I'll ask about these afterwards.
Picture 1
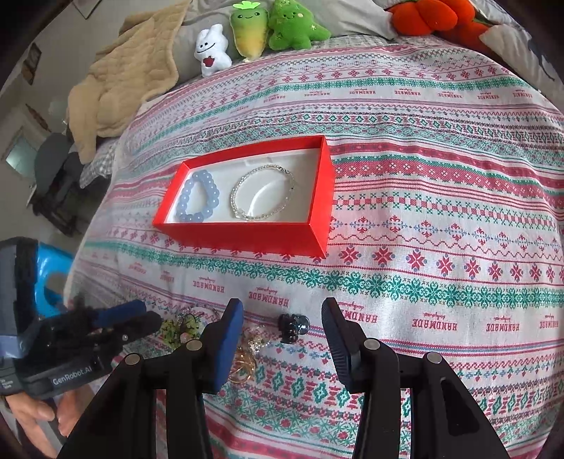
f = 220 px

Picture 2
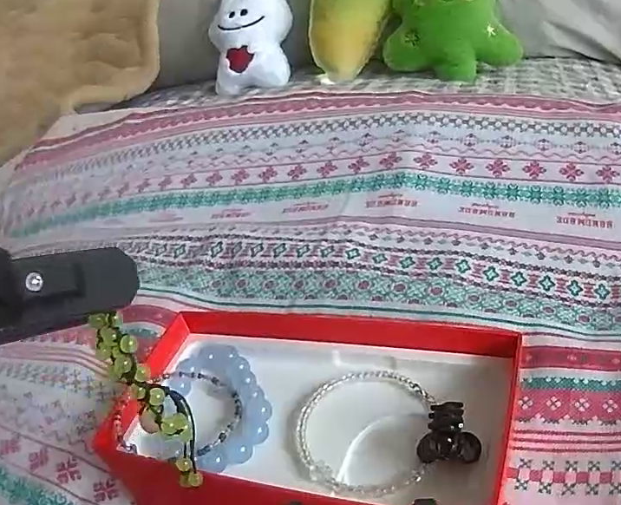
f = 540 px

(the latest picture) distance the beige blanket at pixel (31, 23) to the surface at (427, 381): 1024 mm
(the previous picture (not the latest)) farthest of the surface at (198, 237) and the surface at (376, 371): the surface at (198, 237)
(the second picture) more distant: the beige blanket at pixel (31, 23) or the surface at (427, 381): the beige blanket at pixel (31, 23)
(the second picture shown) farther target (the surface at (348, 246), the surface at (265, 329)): the surface at (348, 246)
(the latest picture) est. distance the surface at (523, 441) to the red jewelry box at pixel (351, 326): 99 mm
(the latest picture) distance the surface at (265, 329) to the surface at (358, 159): 222 mm
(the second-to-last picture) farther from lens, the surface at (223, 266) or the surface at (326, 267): the surface at (223, 266)
